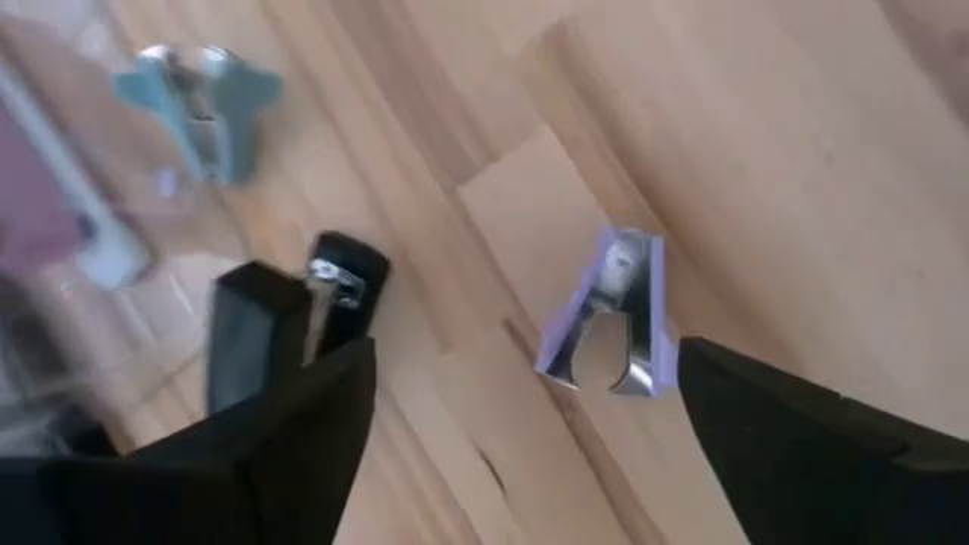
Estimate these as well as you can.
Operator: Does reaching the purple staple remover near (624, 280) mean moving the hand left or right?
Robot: Relative to the gripper, the purple staple remover near (624, 280) is on the right.
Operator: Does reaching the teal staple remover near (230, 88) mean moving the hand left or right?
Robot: Relative to the gripper, the teal staple remover near (230, 88) is on the left.
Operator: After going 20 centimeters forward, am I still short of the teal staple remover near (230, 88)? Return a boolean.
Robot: False
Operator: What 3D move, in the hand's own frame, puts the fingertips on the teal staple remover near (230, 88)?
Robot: Using the gripper's own axes, the move from the fingertips to the teal staple remover near (230, 88) is 0.110 meters to the left, 0.060 meters up and 0.104 meters forward.
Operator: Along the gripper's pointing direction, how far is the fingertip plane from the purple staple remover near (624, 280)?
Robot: For the fingertips to be even with the purple staple remover near (624, 280), the arm must advance 0.052 meters.
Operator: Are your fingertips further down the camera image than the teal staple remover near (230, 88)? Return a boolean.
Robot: True.
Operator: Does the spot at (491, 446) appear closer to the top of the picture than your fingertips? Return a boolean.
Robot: False.
